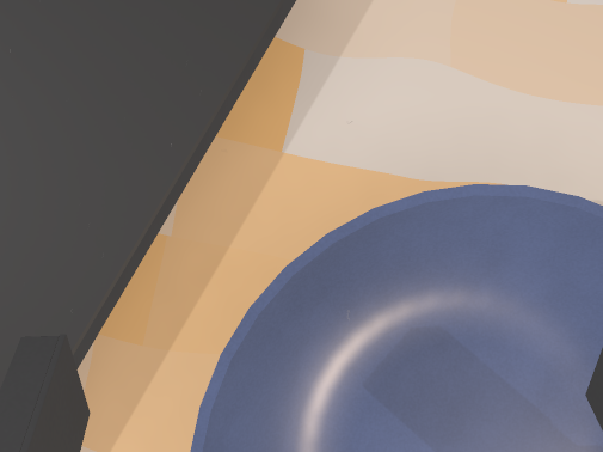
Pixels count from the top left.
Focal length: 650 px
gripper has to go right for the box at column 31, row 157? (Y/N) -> N
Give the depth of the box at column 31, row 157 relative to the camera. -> ~7.0 in
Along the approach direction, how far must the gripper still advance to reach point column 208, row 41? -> ~3.5 in
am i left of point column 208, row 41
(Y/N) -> N
